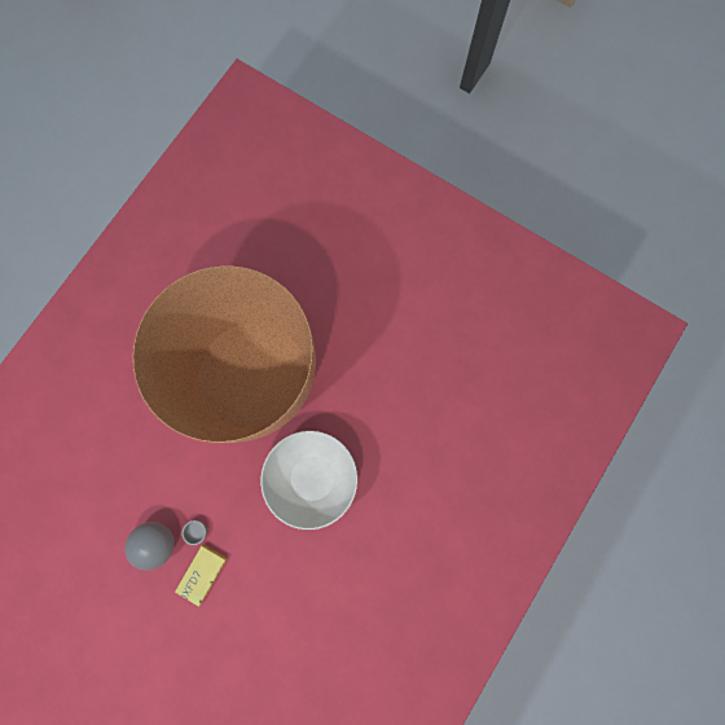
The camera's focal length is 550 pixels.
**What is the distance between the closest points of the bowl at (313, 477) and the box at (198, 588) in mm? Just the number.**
119

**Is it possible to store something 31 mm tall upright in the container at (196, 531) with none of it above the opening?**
Nope

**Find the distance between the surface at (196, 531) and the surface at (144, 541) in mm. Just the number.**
91

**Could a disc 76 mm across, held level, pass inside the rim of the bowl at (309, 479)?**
Yep

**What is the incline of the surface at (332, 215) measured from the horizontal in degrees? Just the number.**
0

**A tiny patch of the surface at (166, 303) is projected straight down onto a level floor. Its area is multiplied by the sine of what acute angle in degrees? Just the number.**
1

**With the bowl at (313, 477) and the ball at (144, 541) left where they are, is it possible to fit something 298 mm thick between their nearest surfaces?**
Nope

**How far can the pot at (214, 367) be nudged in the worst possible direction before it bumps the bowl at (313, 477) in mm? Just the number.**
20

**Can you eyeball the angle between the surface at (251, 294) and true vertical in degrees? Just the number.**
8

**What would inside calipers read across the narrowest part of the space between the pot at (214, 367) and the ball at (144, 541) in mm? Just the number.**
171

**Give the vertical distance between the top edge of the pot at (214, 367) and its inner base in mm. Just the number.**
207

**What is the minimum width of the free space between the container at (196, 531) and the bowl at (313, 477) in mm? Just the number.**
119

